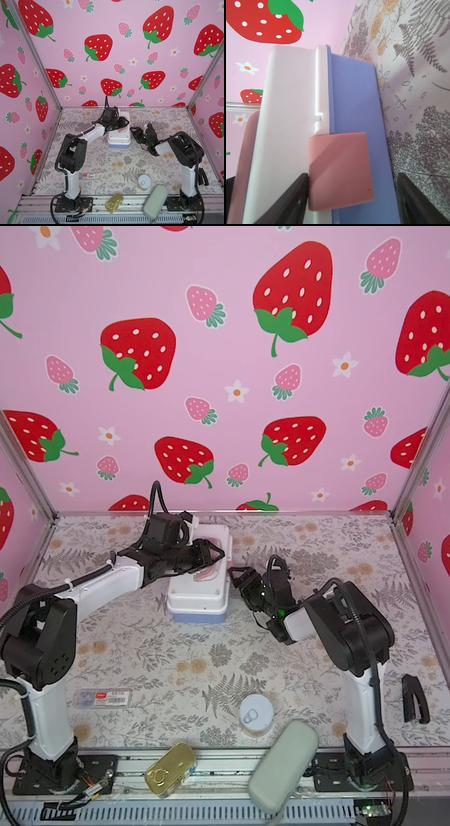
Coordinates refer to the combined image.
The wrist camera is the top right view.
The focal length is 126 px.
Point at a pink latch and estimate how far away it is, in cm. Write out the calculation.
Location: (340, 170)
Edges: (309, 173), (370, 169)
Size in pixels = √((370 - 309)² + (173 - 169)²) = 61 px
True size ≈ 4.8 cm
Distance = focal length × true size / size in pixels = 126 × 4.8 / 61 = 9.9 cm
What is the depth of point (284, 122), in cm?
10.9
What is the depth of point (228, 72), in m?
0.453
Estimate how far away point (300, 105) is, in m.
0.117
